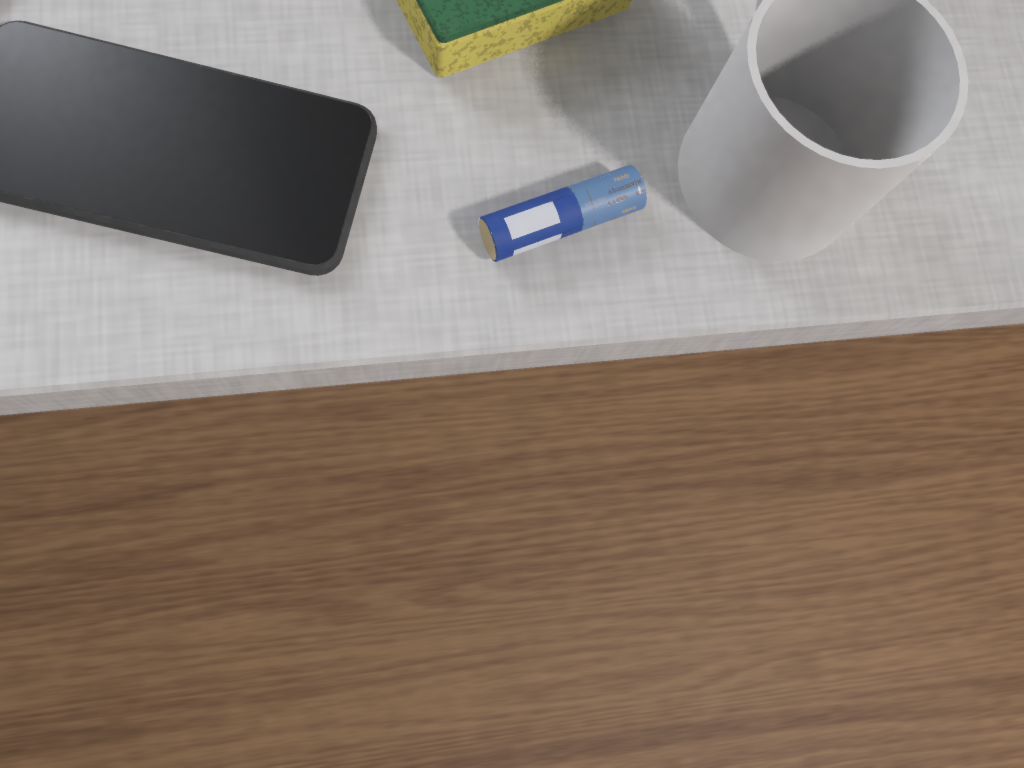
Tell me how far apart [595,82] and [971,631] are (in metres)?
1.190

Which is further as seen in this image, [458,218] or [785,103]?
[785,103]

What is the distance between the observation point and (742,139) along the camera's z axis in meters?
0.312

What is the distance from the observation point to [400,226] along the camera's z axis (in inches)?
13.89

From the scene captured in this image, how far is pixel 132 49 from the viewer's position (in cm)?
35.0

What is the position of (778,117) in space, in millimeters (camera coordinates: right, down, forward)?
(87, -87, 292)

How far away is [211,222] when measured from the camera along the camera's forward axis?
0.336 m

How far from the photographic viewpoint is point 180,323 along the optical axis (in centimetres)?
33.3

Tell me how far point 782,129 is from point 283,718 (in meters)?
1.065

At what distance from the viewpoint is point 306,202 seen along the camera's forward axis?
34.2 centimetres

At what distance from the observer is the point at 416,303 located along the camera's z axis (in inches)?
13.60

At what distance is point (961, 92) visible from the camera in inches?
11.90

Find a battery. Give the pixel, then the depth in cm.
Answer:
[562, 212], 34.2 cm

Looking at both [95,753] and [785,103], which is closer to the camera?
[785,103]

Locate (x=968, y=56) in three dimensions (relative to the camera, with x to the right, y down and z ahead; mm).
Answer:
(206, -148, 404)

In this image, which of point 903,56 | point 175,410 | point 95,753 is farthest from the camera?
point 175,410

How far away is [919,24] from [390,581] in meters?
1.017

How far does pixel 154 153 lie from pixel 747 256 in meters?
0.236
